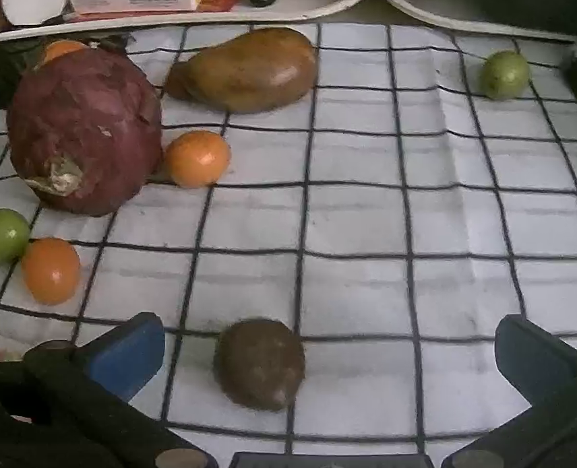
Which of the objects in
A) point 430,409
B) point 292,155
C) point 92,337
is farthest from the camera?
point 292,155

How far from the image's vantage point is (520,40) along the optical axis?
12.13 inches

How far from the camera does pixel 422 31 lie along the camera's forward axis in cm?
31.3

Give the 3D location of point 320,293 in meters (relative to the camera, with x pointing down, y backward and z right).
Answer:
(0.025, -0.206, 0.013)

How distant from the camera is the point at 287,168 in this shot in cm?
25.0

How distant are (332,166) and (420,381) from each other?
0.379ft

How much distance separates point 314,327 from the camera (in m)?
0.197

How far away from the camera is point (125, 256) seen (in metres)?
0.223

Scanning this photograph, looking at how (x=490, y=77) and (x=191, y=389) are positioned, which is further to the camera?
(x=490, y=77)

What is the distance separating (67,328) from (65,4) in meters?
0.269

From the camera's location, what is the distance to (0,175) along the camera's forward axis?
261 mm

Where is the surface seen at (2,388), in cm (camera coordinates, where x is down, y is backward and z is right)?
(2.9, -7.8, -5.2)

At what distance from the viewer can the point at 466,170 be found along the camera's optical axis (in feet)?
0.791

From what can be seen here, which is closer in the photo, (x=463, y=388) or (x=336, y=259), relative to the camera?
(x=463, y=388)

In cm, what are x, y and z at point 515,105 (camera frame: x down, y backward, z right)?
(-7.5, -27.1, 13.4)

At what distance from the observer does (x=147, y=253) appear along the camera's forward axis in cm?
22.3

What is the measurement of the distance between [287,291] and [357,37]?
19.2 centimetres

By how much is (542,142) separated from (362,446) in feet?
0.621

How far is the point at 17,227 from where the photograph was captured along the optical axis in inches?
8.50

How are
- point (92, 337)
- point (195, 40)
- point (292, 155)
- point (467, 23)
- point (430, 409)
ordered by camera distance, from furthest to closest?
1. point (195, 40)
2. point (467, 23)
3. point (292, 155)
4. point (92, 337)
5. point (430, 409)

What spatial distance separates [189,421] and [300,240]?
0.092m

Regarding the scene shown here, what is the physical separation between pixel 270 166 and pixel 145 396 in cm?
12.6

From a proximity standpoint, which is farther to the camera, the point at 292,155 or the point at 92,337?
the point at 292,155
